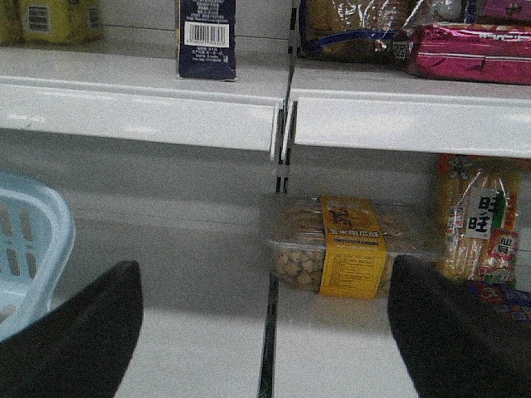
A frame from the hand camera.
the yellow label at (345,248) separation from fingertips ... 39.2 cm
